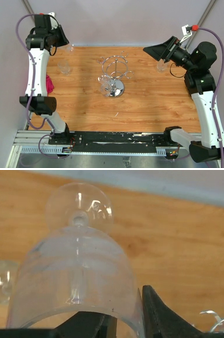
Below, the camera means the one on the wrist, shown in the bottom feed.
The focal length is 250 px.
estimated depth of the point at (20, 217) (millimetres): 558
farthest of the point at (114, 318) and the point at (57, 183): point at (57, 183)
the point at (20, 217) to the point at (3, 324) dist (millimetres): 221
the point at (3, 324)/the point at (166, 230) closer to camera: point at (3, 324)
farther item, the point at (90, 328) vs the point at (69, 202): point at (69, 202)
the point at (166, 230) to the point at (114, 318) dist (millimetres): 572
